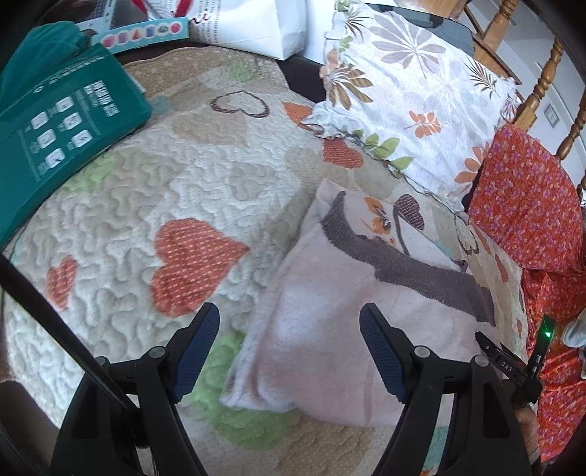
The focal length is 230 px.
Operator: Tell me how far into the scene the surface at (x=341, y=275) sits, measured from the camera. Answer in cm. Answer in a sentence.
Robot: In camera coordinates, the surface at (x=341, y=275) has a depth of 18.5 centimeters.
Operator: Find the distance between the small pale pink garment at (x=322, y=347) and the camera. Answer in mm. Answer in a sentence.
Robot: Along the camera's viewing axis, the small pale pink garment at (x=322, y=347) is 159 millimeters out.
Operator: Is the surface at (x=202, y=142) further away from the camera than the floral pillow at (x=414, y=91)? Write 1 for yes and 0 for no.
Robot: 0
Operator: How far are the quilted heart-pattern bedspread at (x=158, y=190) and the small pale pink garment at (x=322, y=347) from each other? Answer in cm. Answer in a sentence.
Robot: In the real scene, the quilted heart-pattern bedspread at (x=158, y=190) and the small pale pink garment at (x=322, y=347) are separated by 21.2 centimeters, point to point.
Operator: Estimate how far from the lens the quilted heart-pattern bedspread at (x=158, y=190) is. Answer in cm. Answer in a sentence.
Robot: In this image, the depth of the quilted heart-pattern bedspread at (x=158, y=190) is roughly 19.7 centimeters.
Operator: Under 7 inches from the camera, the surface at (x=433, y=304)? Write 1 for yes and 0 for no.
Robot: 0
